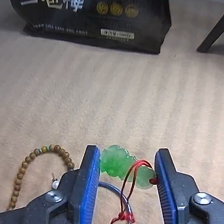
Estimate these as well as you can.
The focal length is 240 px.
camera to pixel (112, 195) longer than camera to pixel (152, 121)?
A) No B) Yes
A
Does the gap between the lens and the green jade pendant near (122, 165) exceed 20 centimetres?
A) No B) Yes
A
Which is farther from the spot the photo was taken from, the tan blanket near (84, 94) or pixel (198, 16)?
A) pixel (198, 16) B) the tan blanket near (84, 94)
A
how far is the green jade pendant near (122, 165) from the tan blanket near (84, 94) in real life
A) 16.5 centimetres B) 29.8 centimetres
A
How far away does pixel (75, 156) sit from the point where this was shot?
A) 15.9 centimetres B) 23.4 centimetres
B
Estimate how far from the lens pixel (112, 127) is.
A) 11.9 centimetres B) 24.6 centimetres C) 17.1 centimetres D) 35.4 centimetres
B
Using depth, how far is pixel (69, 93) from pixel (75, 156)?
A) 8.2 centimetres B) 2.6 centimetres C) 14.7 centimetres D) 4.6 centimetres
A
